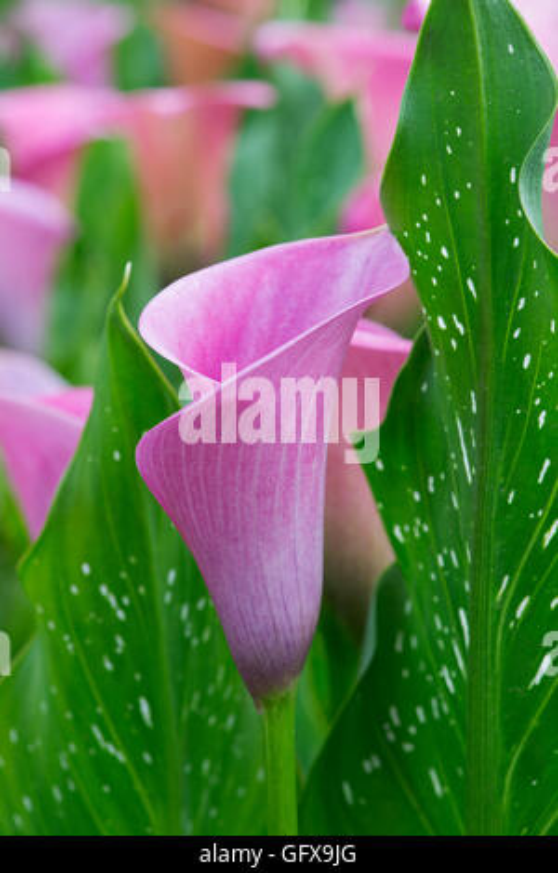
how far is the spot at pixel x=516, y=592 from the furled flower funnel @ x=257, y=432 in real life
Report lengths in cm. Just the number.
8.4

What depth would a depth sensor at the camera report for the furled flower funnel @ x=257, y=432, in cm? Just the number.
41.1

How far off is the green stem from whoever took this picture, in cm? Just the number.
45.9

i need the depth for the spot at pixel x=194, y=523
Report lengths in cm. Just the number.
42.7

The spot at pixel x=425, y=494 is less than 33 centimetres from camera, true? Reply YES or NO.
NO

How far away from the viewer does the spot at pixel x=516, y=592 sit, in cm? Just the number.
45.7

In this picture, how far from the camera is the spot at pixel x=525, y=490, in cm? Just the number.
44.7

